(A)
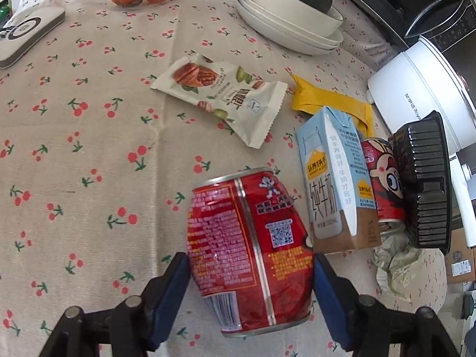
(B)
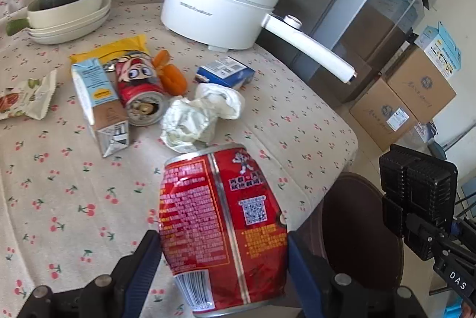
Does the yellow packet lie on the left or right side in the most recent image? left
